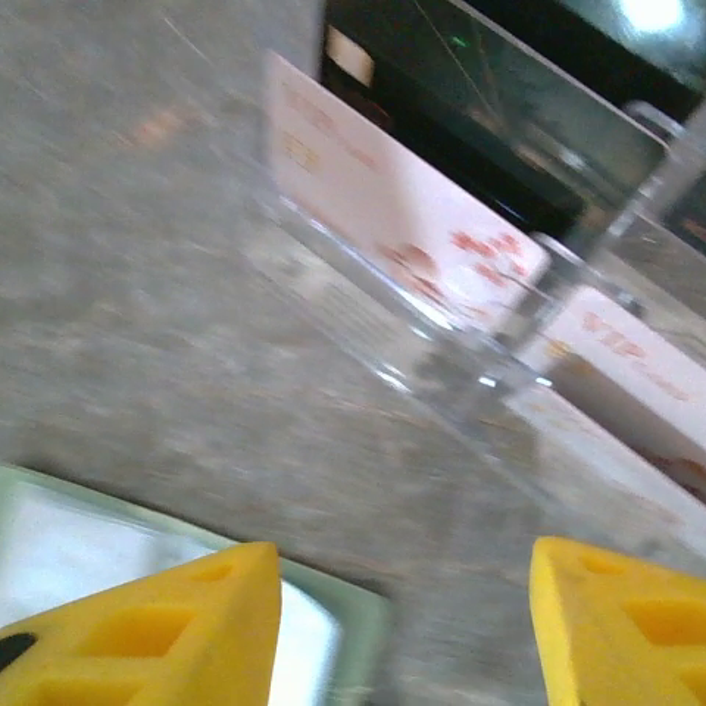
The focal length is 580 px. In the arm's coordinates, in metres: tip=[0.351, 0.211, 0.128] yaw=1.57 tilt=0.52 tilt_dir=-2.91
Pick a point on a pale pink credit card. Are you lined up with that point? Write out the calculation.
Pale pink credit card: at (464, 264)
Going straight down, the gripper lands at: (441, 464)
Error right in the image ≈ 0.010 m
Error up in the image ≈ 0.061 m
Image right, in the arm's axes = (cos(yaw), sin(yaw)) = (cos(1.57), sin(1.57)) = (0.001, 1.000)
Image up, in the arm's axes = (-sin(yaw), cos(yaw)) = (-1.000, 0.001)
Move = error right × image right + error up × image up = 0.010 × (0.001, 1.000) + 0.061 × (-1.000, 0.001) = (-0.061, 0.010) m
Target = tip + move = (0.351, 0.211) + (-0.061, 0.010) = (0.290, 0.221) m
Length of the move = √((-0.061)² + 0.010²) = 0.062 m
Lined up (within 0.02 m)? 0.062 ≥ 0.02, so no
